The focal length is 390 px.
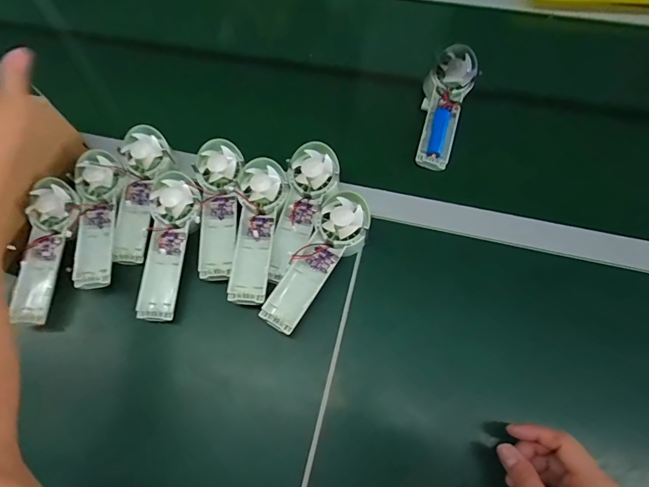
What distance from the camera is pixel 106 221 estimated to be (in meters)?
0.471

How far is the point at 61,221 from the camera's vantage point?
46.7cm

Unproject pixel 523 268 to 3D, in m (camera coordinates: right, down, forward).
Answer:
(0.248, 0.032, 0.491)

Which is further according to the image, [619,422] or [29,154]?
[619,422]

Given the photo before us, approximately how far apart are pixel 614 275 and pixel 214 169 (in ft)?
1.624

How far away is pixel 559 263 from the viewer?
0.472 m

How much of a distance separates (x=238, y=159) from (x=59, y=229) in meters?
0.238

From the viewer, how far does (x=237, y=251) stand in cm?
45.1

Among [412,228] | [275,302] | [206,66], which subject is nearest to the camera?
[275,302]

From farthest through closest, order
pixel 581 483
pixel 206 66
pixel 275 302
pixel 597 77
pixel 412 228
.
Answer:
pixel 206 66 → pixel 597 77 → pixel 412 228 → pixel 275 302 → pixel 581 483

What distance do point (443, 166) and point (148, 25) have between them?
2.855 ft

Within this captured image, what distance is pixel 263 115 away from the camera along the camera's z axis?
68.5 centimetres

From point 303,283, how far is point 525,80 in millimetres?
603

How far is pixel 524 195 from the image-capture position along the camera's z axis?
1054mm

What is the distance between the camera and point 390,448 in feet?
1.351

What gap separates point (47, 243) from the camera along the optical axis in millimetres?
459

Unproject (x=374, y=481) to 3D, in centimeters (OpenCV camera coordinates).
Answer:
(5.3, 25.4, 40.6)

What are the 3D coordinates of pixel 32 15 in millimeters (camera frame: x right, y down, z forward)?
(-715, -558, 941)

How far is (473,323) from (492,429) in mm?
210

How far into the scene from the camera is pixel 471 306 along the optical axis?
0.562 m

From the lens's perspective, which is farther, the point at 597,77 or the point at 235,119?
the point at 235,119

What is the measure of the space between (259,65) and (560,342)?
2.026ft
